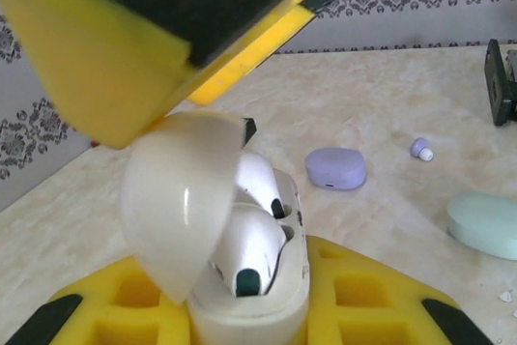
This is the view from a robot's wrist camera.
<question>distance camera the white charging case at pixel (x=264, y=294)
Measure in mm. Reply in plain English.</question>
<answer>In this image, the depth of the white charging case at pixel (x=264, y=294) is roughly 58 mm.</answer>
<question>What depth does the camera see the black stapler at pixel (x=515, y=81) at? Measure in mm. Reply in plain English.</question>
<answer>The distance between the lens and the black stapler at pixel (x=515, y=81) is 402 mm.</answer>
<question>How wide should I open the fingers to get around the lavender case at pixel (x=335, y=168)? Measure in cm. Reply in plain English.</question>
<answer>The lavender case at pixel (x=335, y=168) measures 5.8 cm across.</answer>
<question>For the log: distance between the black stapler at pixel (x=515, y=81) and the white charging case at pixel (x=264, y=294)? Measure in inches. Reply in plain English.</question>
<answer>Going straight from the black stapler at pixel (x=515, y=81) to the white charging case at pixel (x=264, y=294) covers 17.8 in.</answer>
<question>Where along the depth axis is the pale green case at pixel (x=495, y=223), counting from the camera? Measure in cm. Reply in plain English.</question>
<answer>From the lens, the pale green case at pixel (x=495, y=223) is about 26.2 cm away.</answer>
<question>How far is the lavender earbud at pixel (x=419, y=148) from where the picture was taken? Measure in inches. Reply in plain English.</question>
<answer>In camera coordinates, the lavender earbud at pixel (x=419, y=148) has a depth of 14.7 in.</answer>
